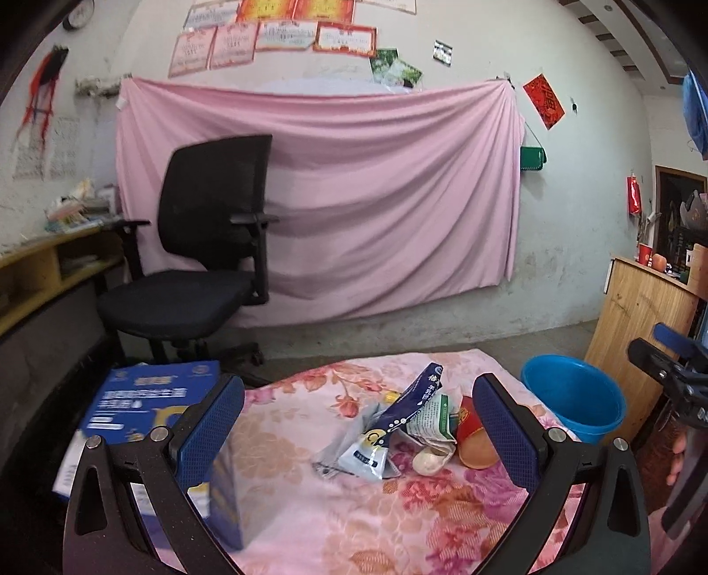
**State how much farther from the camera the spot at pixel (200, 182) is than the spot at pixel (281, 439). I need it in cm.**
about 54cm

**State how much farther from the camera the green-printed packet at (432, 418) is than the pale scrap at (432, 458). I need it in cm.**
about 4cm

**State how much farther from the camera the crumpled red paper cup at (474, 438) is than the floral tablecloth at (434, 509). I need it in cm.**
about 5cm

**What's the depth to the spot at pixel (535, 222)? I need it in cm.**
about 132cm

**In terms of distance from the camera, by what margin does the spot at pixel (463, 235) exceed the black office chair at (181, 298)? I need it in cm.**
about 57cm

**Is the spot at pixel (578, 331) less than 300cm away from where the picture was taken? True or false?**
true

